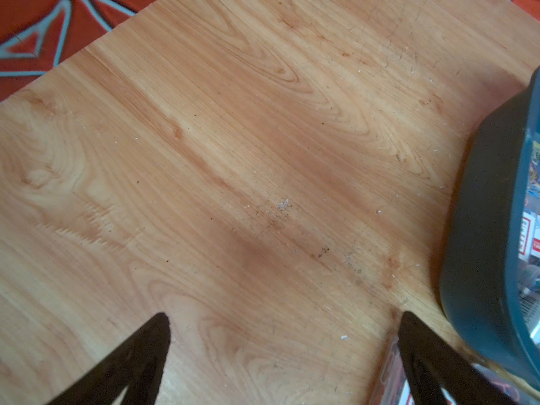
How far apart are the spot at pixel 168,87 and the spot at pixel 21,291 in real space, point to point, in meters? 0.175 m.
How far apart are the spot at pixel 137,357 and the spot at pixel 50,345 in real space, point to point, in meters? 0.125 m.
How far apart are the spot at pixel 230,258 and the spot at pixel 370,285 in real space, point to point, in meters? 0.114 m.
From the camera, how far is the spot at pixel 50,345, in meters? 0.154 m.
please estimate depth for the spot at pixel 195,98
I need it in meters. 0.208 m.
